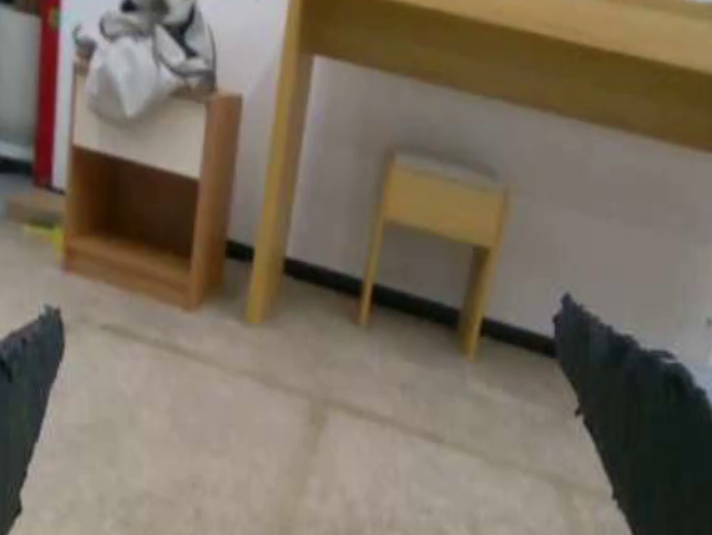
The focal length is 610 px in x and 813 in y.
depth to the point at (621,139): 2.02 meters
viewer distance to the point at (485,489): 1.27 meters
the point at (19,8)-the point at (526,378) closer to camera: the point at (526,378)
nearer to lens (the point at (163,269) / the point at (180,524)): the point at (180,524)
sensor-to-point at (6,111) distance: 2.33 meters
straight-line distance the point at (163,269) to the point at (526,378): 1.08 meters
